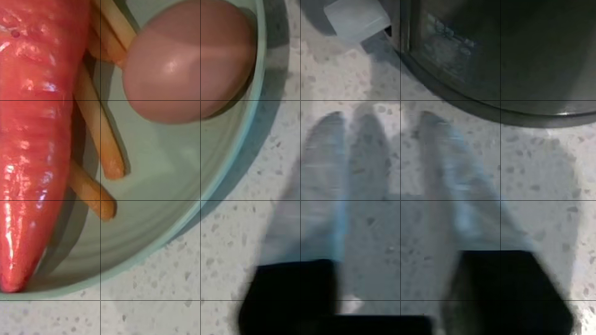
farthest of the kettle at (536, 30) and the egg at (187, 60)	The egg.
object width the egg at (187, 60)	2.1 inches.
